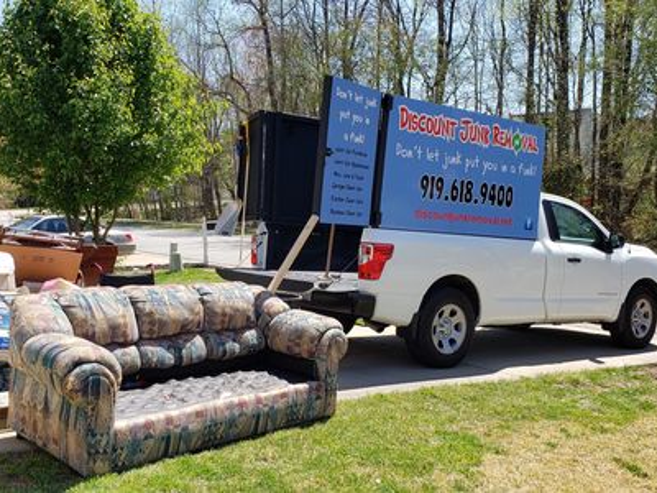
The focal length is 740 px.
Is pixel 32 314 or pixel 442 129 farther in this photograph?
pixel 442 129

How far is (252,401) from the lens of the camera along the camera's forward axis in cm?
492

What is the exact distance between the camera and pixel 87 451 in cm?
402

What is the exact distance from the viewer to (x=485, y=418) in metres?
5.80

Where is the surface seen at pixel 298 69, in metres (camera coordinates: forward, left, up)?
(40.68, 1.69, 9.75)

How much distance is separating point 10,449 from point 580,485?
3545 mm

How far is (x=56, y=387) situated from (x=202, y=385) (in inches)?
51.2

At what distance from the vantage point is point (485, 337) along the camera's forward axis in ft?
32.9

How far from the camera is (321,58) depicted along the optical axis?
40159 mm

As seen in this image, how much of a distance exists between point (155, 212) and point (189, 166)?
50.2 metres

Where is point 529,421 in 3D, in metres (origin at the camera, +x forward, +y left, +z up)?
(5.78, -1.53, -1.34)

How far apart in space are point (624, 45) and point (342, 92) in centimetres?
2129

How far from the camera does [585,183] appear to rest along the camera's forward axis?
27733 mm

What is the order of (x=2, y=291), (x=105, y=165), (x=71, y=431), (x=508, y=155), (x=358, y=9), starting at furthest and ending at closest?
(x=358, y=9) > (x=105, y=165) > (x=508, y=155) > (x=2, y=291) > (x=71, y=431)

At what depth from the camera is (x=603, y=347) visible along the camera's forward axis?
31.4 ft

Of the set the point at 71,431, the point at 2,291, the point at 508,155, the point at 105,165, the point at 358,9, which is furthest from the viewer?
the point at 358,9

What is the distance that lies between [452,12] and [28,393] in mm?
34468

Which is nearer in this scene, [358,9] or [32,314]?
[32,314]

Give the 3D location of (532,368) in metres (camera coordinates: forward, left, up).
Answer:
(8.04, -2.17, -1.30)

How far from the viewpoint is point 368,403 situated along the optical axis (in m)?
6.03

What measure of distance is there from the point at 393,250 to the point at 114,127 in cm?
730

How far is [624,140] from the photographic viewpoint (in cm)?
2524

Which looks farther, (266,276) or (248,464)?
(266,276)
